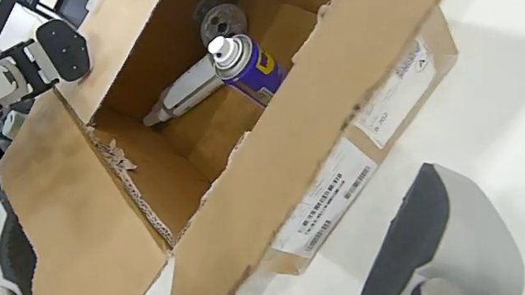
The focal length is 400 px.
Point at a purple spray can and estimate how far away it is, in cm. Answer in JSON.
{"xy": [241, 65], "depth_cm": 34.8}
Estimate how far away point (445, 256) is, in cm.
7.5
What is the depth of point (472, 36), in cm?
32.2
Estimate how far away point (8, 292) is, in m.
0.080
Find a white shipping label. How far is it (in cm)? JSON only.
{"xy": [348, 168], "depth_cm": 32.0}
